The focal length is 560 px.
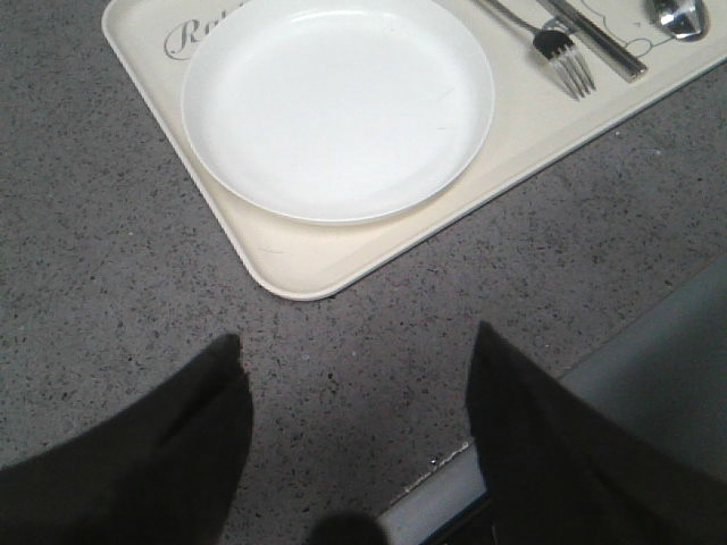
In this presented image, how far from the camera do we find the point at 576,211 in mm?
314

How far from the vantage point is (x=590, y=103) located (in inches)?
13.64

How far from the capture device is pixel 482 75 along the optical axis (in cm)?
34.1

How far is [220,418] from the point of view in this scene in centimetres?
9.8

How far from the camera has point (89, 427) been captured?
26.6 centimetres

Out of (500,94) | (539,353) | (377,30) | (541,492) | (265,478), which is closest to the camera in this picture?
(541,492)

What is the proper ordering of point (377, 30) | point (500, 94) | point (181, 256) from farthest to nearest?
point (377, 30) → point (500, 94) → point (181, 256)

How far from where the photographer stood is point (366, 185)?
1.047 feet

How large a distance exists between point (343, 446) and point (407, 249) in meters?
0.11

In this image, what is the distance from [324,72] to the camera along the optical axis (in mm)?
359

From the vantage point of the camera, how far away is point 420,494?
9.74 inches

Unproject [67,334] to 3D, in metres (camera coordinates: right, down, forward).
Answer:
(-0.152, 0.045, 0.287)

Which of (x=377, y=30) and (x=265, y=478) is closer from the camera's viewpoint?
(x=265, y=478)

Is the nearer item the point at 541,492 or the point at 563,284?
the point at 541,492

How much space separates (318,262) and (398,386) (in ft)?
0.26

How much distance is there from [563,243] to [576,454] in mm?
245

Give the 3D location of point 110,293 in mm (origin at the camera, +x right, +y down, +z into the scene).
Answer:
(-134, 24, 297)

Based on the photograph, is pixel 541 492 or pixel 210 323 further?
pixel 210 323

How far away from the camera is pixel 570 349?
27.9cm

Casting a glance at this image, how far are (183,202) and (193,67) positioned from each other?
8.5 centimetres

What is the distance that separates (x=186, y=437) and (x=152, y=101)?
0.30 meters

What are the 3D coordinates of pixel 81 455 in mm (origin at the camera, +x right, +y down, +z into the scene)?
(-37, 27, 73)

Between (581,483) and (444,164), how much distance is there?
262mm
